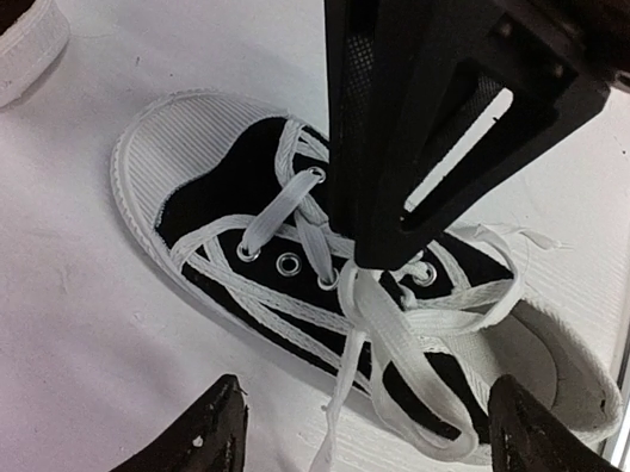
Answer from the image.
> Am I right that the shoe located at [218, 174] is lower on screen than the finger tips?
No.
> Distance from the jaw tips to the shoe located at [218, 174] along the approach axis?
Roughly 7.9 centimetres ahead of the tips.
